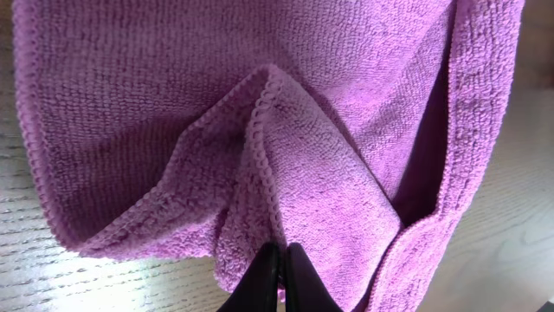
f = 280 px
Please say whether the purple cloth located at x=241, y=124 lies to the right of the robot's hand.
nope

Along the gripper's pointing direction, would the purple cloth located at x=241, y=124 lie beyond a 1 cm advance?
yep

